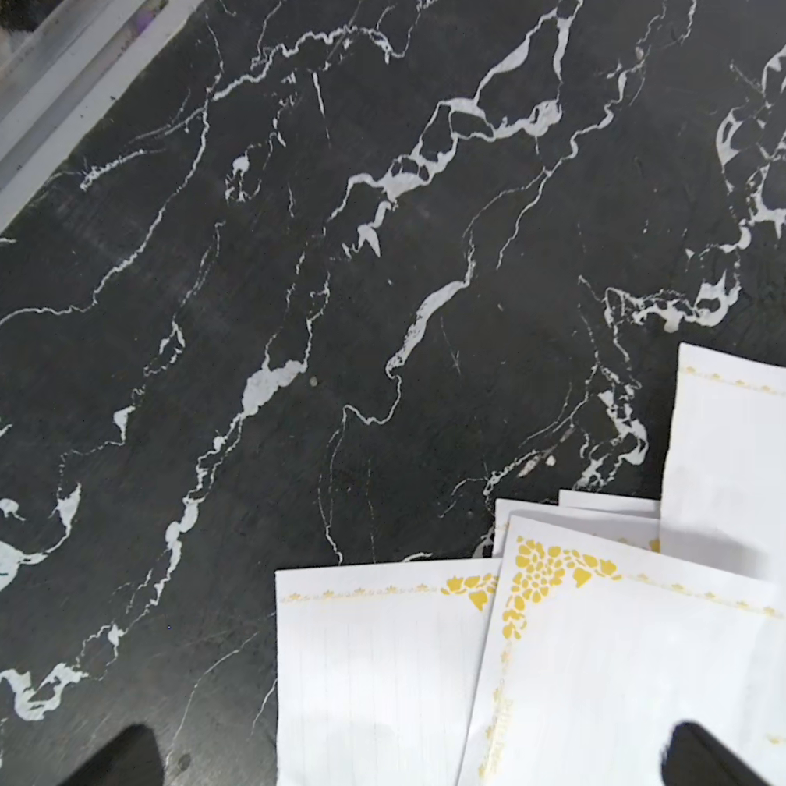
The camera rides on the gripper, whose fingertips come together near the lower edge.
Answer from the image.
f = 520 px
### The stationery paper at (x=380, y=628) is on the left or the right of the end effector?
left

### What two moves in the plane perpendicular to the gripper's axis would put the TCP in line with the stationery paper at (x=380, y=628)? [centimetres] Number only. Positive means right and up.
(-1.2, -5.0)

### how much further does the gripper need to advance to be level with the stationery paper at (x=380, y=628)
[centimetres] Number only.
8.1

